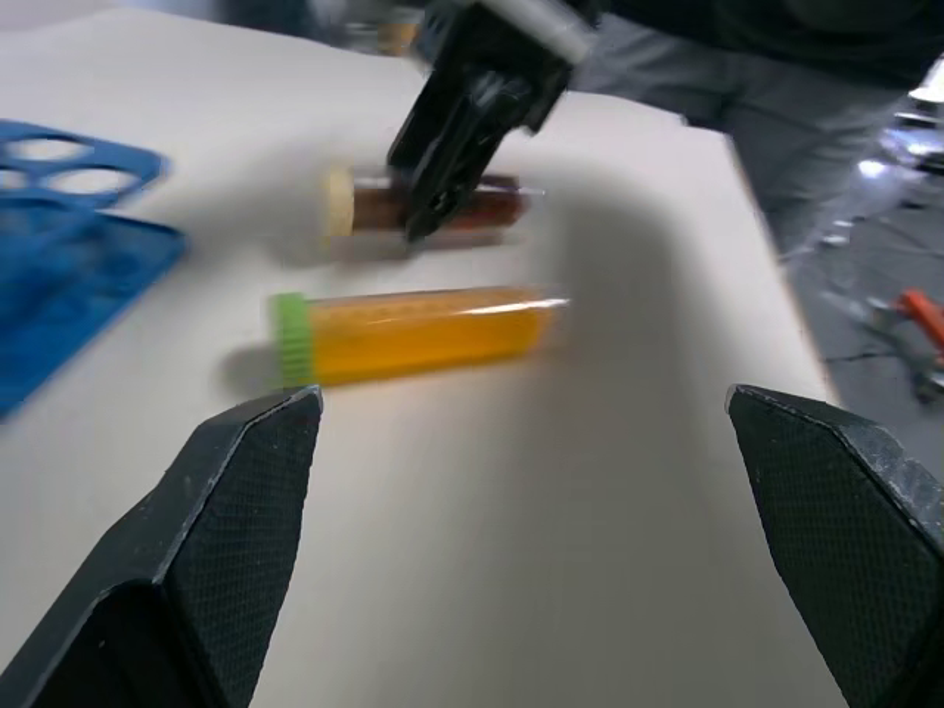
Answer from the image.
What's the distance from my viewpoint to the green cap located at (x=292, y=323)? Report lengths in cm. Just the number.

19.9

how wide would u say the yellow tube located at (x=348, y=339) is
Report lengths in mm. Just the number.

30

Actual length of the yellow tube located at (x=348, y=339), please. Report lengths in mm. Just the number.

106

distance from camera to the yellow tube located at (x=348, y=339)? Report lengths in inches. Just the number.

8.2

